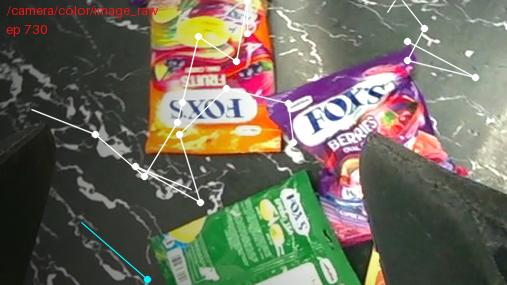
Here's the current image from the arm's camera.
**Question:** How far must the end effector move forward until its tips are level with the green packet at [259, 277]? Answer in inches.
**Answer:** 3.1 inches

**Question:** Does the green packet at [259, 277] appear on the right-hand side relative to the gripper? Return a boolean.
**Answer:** true

